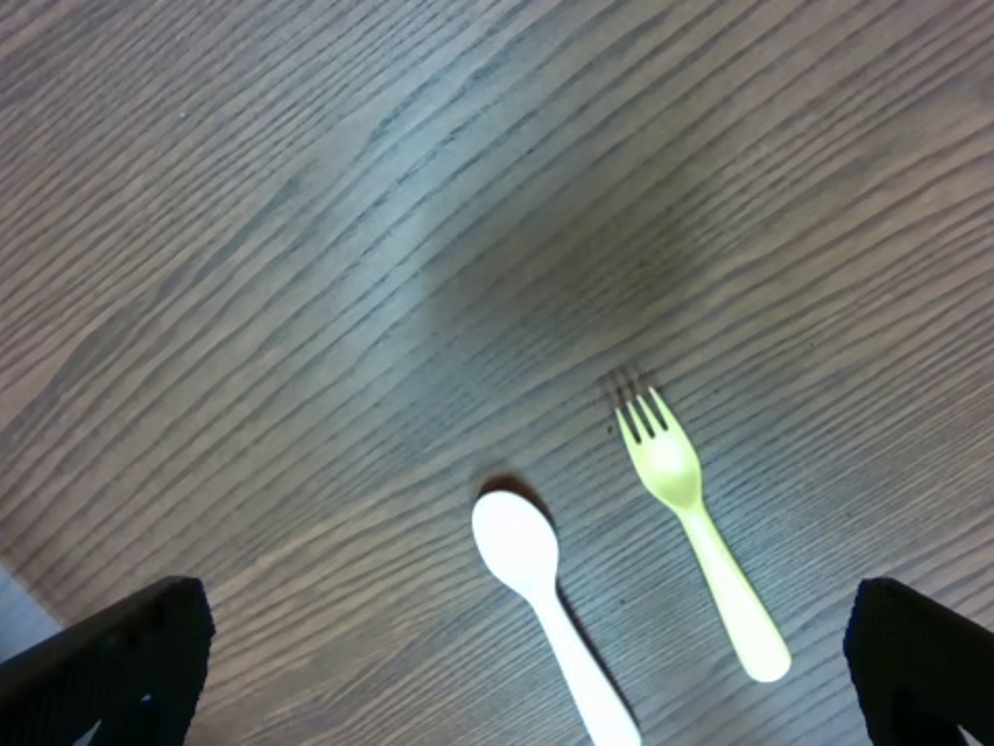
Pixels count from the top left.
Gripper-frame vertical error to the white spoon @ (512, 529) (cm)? down 11 cm
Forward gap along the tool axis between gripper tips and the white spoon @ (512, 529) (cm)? ~16 cm
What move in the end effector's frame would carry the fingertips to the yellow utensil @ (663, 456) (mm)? right 60 mm; down 79 mm; forward 170 mm
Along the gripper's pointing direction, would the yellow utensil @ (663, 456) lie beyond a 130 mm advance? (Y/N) Y
